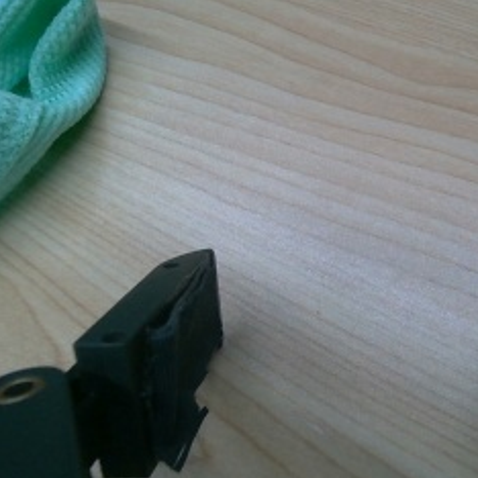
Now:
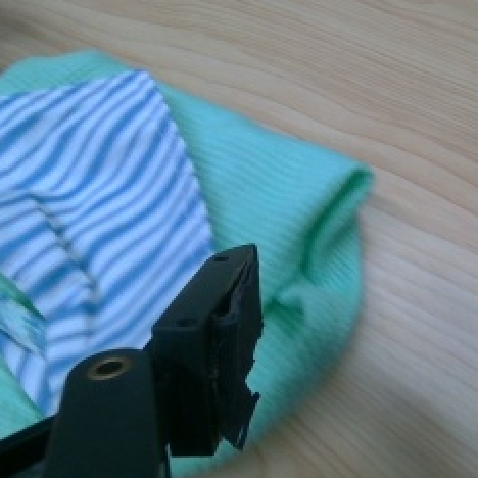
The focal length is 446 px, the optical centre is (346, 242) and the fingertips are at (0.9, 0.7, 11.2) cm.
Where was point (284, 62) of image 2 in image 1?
out of view
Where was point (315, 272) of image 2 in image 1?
[35, 91]
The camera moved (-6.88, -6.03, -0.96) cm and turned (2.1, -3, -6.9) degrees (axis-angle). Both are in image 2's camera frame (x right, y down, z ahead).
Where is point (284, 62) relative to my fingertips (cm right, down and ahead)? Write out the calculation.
Match in image 1: out of view, so can't triangulate
Estimated depth ≈ 22.0 cm
Right of the camera = (x - centre x) × depth / focal length = (284 - 346) × 22.0 / 446 = -3.1 cm
Down from the camera = (y - centre y) × depth / focal length = (62 - 242) × 22.0 / 446 = -8.9 cm
Offset = (right, down, depth) - fingertips = (-3.1, -8.9, 22.0) - (0.9, 0.7, 11.2) = (-4.0, -9.6, 10.8) cm
Between the fingers? no
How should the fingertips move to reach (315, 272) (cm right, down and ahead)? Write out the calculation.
Match in image 1: (35, 91)
Lens distortion: small
With the camera's turn undone = (35, 91) rotated by (-2.1, 3, 6.9) degrees = (90, 80)
Shift in x = 90 - 315 = -225 px
Pixels from centre = 90 - 346 = -256 px
Depth = (focal length × move right - pixels from centre × move ahead) / shift = (446 × (-6.88) - (-256) × (-0.96)) / (-225) = (-3068.48 - 245.76) / (-225) = -3314.24 / (-225) = 14.7 cm
Right of the camera = (x - centre x) × depth / focal length = (315 - 346) × 14.7 / 446 = -1.0 cm
Down from the camera = (y - centre y) × depth / focal length = (272 - 242) × 14.7 / 446 = 1.0 cm
Offset = (right, down, depth) - fingertips = (-1.0, 1.0, 14.7) - (0.9, 0.7, 11.2) = (-1.9, 0.3, 3.5) cm
Between the fingers? no
